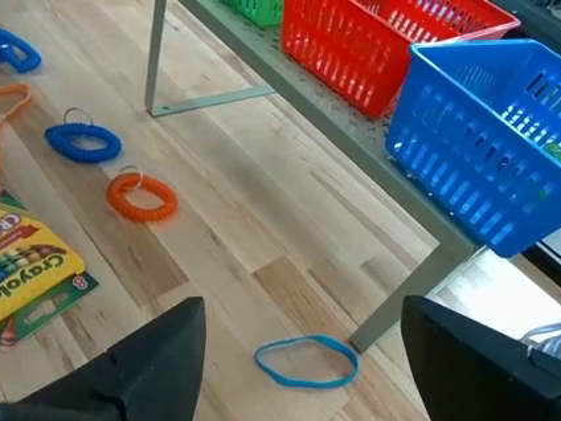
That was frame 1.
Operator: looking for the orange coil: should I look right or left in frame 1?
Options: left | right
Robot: left
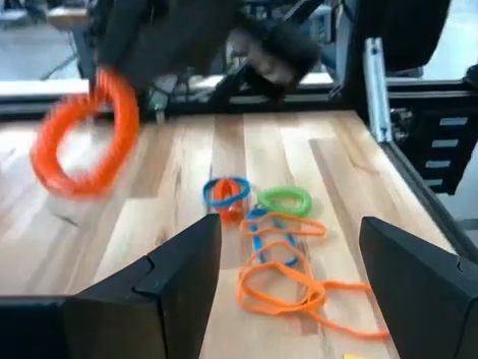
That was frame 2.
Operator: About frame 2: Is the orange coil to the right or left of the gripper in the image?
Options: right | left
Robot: left
